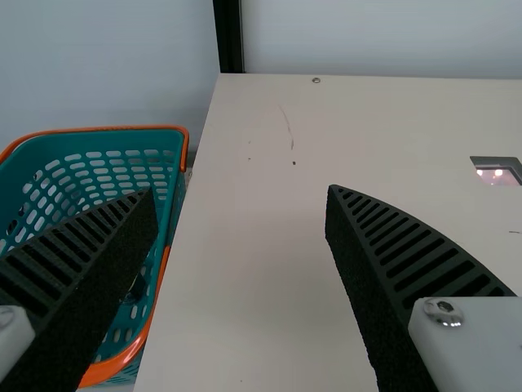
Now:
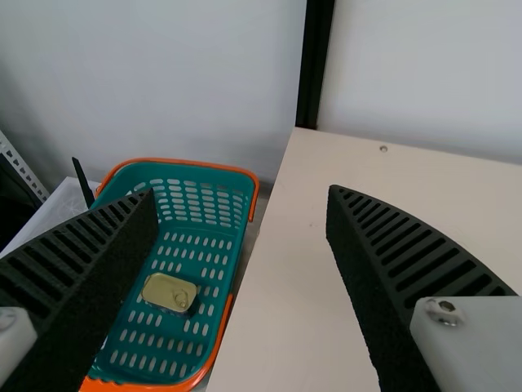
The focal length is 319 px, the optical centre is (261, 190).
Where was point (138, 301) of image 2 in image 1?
hidden
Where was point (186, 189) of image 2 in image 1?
[110, 161]
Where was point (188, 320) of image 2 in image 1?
[134, 305]
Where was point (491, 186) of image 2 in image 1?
[426, 99]
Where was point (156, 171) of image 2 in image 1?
[69, 144]
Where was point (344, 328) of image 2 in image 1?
[301, 252]
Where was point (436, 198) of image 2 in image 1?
[376, 116]
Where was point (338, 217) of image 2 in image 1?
on the gripper
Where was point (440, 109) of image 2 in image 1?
[364, 33]
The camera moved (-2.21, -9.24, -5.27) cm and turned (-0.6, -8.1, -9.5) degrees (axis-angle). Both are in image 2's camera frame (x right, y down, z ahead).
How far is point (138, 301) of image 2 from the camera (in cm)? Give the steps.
In image 1: hidden, so can't triangulate
Depth by eye ≈ 62.3 cm
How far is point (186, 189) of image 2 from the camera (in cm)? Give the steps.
In image 1: (110, 161)
Lens distortion: small
With the camera's turn undone = (110, 161) rotated by (0.6, 8.1, 9.5) degrees = (168, 140)
Disparity in y = 140 - 189 = -49 px
Pixels from centre = 140 - 190 = -50 px
Depth = (focal length * move down - pixels from centre * move ahead) / disparity = (319 * (-9.24) - (-50) * (-5.27)) / (-49) = (-2947.56 - 263.5) / (-49) = -3211.06 / (-49) = 65.5 cm
